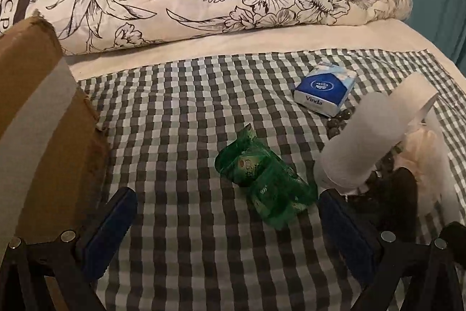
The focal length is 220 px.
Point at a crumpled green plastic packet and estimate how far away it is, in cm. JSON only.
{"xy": [266, 186], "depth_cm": 14.1}
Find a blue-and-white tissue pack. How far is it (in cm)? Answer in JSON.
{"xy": [325, 89], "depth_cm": 21.5}
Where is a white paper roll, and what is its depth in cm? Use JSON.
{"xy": [361, 146], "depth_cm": 11.1}
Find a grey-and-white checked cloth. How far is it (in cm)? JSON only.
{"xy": [200, 103], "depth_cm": 24.2}
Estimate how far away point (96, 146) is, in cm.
16.8
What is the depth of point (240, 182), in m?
0.148
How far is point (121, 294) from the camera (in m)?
0.111
